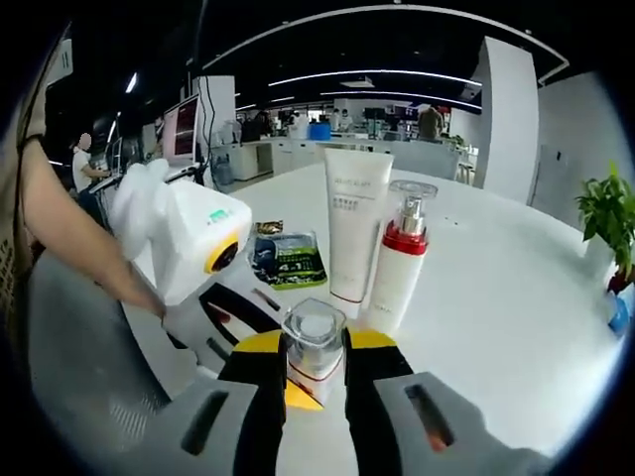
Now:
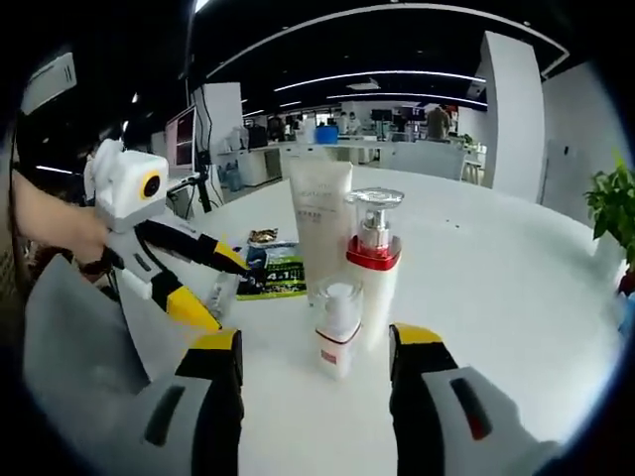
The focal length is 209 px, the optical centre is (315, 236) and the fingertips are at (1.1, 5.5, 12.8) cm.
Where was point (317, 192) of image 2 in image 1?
[355, 180]
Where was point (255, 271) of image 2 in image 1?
[265, 262]
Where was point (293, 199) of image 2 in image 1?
[327, 187]
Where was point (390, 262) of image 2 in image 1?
[423, 247]
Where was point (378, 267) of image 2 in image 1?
[412, 251]
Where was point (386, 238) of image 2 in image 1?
[420, 226]
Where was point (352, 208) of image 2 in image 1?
[391, 197]
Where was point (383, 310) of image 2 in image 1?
[409, 294]
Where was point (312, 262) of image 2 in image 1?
[342, 249]
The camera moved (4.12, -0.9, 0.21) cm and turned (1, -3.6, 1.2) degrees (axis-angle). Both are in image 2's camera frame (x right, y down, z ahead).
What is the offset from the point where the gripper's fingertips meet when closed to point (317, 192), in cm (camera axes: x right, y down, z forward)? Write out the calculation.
Same point in image 1: (355, 180)
Lens distortion: small
Corrected for the turn = (355, 180) rotated by (-1, 3.6, -1.2) degrees = (367, 182)
Shift in x = 367 - 317 = 50 px
Pixels from centre = 367 - 315 = 52 px
Depth = (focal length * move right - pixels from centre * move ahead) / shift = (209 * 4.12 - 52 * 0.21) / 50 = (861.08 - 10.92) / 50 = 850.16 / 50 = 17.0 cm
Right of the camera = (x - centre x) * depth / focal length = (317 - 315) * 17.0 / 209 = 0.2 cm
Down from the camera = (y - centre y) * depth / focal length = (192 - 236) * 17.0 / 209 = -3.6 cm
Offset = (right, down, depth) - fingertips = (0.2, -3.6, 17.0) - (1.1, 5.5, 12.8) = (-0.9, -9.1, 4.2) cm
Is that point where the fingertips would close? no
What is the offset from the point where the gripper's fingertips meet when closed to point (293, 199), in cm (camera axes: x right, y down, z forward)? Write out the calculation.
Same point in image 1: (327, 187)
Lens distortion: small
Corrected for the turn = (327, 187) rotated by (-1, 3.6, -1.2) degrees = (339, 190)
Shift in x = 339 - 293 = 46 px
Pixels from centre = 339 - 315 = 24 px
Depth = (focal length * move right - pixels from centre * move ahead) / shift = (209 * 4.12 - 24 * 0.21) / 46 = (861.08 - 5.04) / 46 = 856.04 / 46 = 18.6 cm
Right of the camera = (x - centre x) * depth / focal length = (293 - 315) * 18.6 / 209 = -2.0 cm
Down from the camera = (y - centre y) * depth / focal length = (199 - 236) * 18.6 / 209 = -3.3 cm
Offset = (right, down, depth) - fingertips = (-2.0, -3.3, 18.6) - (1.1, 5.5, 12.8) = (-3.1, -8.8, 5.8) cm
Is that point where the fingertips would close? no
